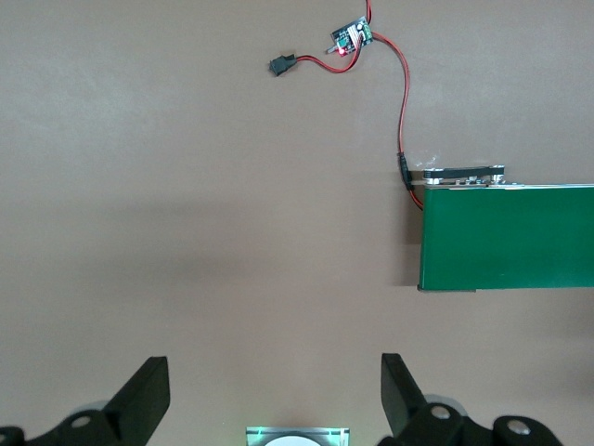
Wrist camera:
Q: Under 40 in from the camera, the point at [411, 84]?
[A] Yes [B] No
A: [A] Yes
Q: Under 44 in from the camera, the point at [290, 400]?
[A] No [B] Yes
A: [B] Yes
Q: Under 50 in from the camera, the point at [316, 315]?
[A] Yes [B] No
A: [A] Yes
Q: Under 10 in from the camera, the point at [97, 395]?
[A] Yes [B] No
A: [B] No
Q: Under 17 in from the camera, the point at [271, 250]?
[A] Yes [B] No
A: [B] No
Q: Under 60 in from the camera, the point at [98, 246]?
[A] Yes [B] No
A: [A] Yes
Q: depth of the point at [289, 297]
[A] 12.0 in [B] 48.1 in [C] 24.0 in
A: [C] 24.0 in
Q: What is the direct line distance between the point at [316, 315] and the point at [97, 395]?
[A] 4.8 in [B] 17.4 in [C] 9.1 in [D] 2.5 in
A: [B] 17.4 in
